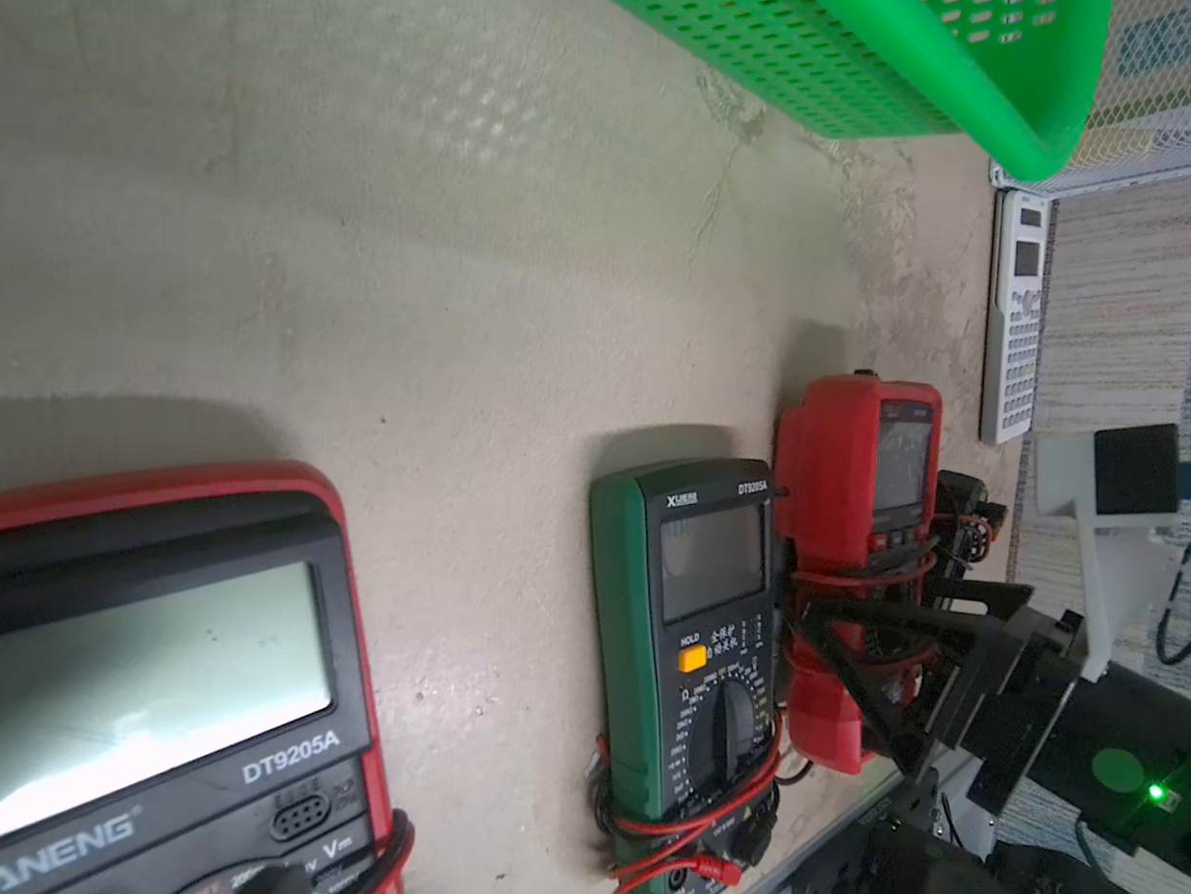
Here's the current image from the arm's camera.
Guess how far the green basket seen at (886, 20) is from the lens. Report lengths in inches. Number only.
6.0
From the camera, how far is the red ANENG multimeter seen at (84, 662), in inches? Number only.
4.5
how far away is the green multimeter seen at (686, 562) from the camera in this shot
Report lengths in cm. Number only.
23.4
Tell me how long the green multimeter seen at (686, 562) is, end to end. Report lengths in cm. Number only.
12.7
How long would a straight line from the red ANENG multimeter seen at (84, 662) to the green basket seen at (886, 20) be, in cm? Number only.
21.1
